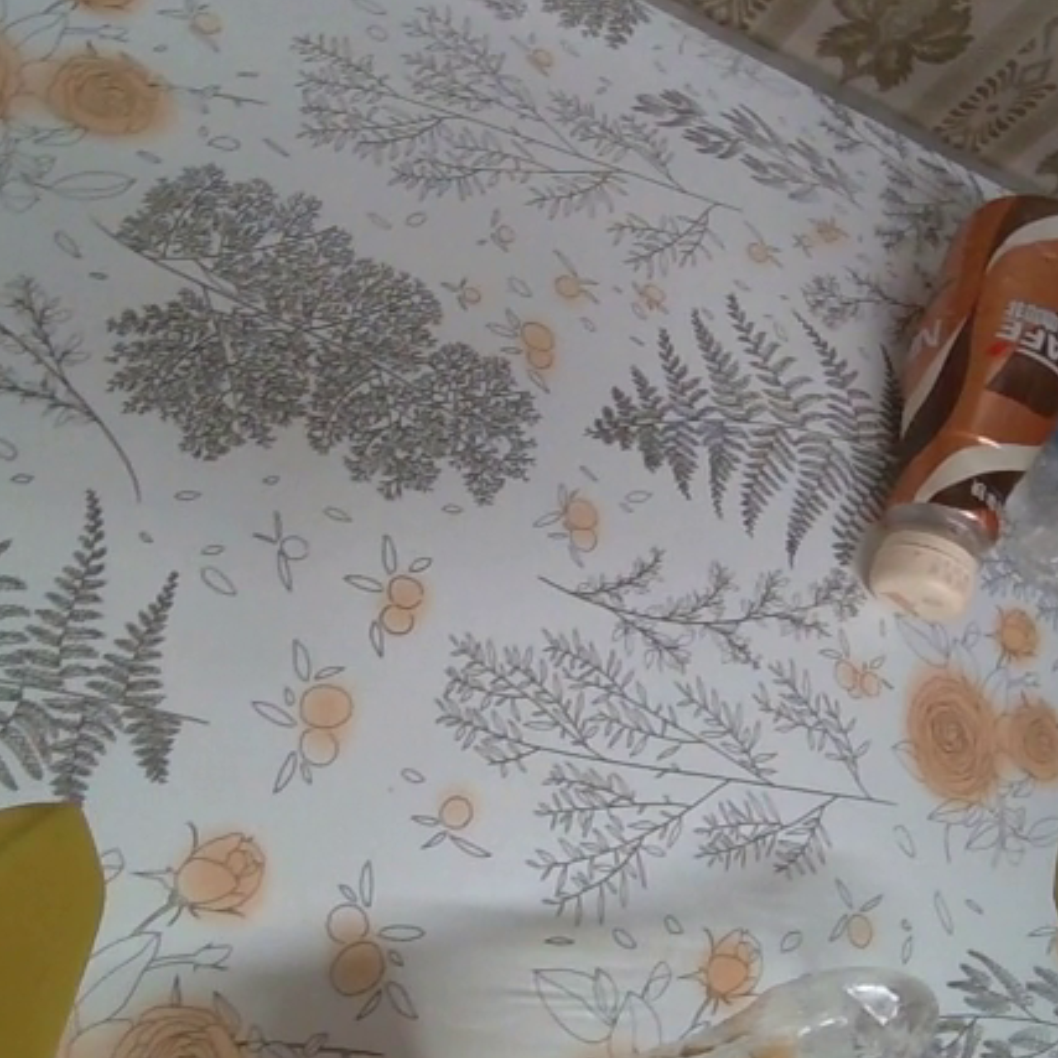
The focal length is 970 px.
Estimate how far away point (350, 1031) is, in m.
0.220
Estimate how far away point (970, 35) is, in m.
0.430
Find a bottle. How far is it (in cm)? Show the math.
Location: (992, 353)
Opposite edges: (906, 374), (1048, 433)
Span in the image = sqrt((1048 - 906)**2 + (433 - 374)**2) = 154 px
Actual span ~ 5.2 cm
Distance from the camera = focal length * actual span / span in the image = 970 * 5.2 / 154 = 32.8 cm
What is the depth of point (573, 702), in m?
0.272
